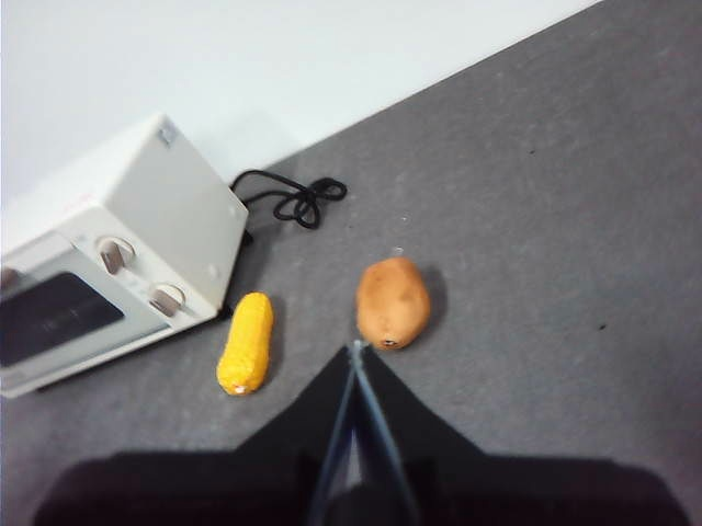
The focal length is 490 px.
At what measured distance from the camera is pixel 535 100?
602mm

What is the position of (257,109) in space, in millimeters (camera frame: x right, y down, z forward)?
(-168, -250, 811)

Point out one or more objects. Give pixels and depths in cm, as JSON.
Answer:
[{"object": "oven", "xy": [121, 252], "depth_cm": 49.8}, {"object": "yellow corn cob", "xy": [246, 342], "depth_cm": 48.8}, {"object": "potato", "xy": [393, 302], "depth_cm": 40.7}, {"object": "bench", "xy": [548, 220], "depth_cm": 45.4}]

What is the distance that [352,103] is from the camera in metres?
0.802

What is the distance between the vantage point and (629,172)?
44.7cm

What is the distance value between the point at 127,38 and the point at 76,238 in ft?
1.308

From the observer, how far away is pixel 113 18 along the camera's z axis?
71.5 cm

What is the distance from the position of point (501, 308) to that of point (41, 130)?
81.9 centimetres

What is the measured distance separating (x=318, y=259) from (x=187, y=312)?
0.529 feet

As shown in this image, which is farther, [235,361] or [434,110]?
[434,110]

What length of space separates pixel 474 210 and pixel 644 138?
168 millimetres

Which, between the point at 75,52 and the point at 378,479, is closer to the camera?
the point at 378,479

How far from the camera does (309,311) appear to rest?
53.4 cm

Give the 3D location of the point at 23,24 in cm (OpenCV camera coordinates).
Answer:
(-49.1, -34.6, 71.7)

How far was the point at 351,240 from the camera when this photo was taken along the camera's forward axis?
1.931ft

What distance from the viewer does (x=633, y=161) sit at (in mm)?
453

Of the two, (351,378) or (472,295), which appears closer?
(351,378)

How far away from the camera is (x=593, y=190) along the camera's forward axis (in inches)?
17.86
